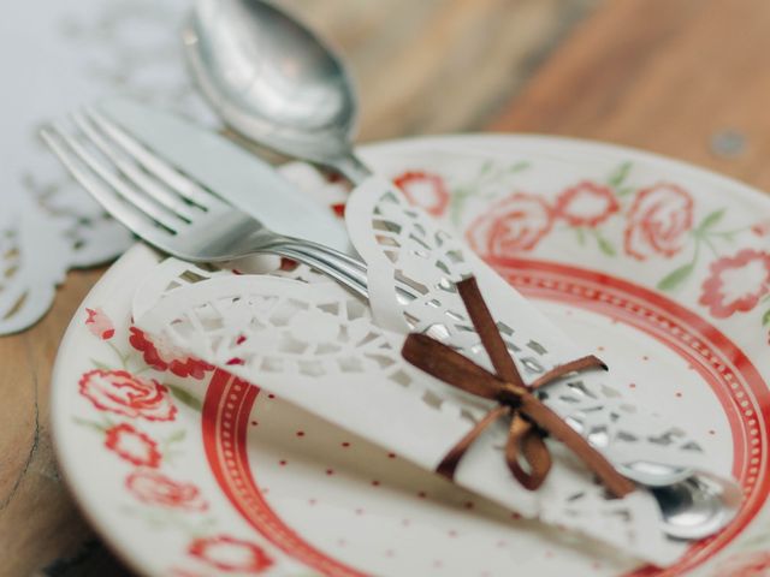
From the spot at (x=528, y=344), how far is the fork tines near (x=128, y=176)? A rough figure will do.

13 cm.

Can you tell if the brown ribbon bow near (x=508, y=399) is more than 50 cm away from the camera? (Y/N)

N.

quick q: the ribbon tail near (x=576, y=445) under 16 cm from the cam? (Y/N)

N.

